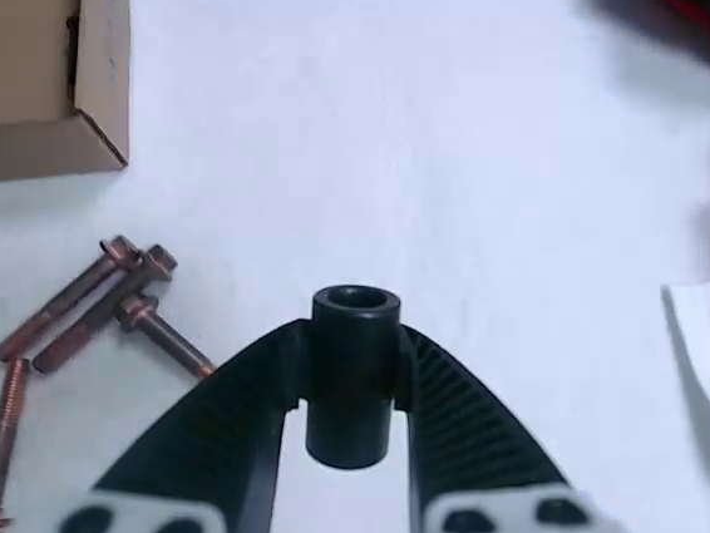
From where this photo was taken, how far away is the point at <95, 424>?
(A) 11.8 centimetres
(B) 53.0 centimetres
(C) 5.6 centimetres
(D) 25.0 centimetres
(D) 25.0 centimetres

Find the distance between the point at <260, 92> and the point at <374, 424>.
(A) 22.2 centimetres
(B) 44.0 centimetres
(A) 22.2 centimetres

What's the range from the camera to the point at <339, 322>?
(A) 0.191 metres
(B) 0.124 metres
(B) 0.124 metres

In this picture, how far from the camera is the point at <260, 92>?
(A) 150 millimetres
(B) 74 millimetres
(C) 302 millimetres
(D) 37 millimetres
(C) 302 millimetres

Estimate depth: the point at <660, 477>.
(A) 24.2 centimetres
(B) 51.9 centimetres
(A) 24.2 centimetres

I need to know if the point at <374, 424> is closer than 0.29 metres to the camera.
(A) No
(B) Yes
(B) Yes

